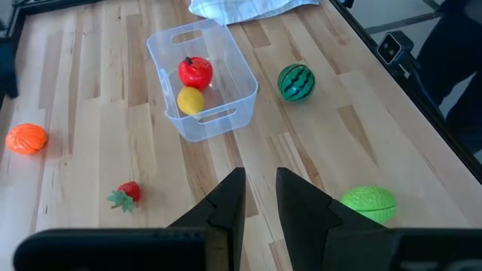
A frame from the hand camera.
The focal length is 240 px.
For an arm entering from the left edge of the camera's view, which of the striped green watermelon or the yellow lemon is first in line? the yellow lemon
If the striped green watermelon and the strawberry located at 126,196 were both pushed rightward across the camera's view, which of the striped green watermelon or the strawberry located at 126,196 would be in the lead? the striped green watermelon
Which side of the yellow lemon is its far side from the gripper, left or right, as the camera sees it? left
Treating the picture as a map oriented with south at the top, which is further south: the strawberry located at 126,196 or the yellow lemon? the yellow lemon
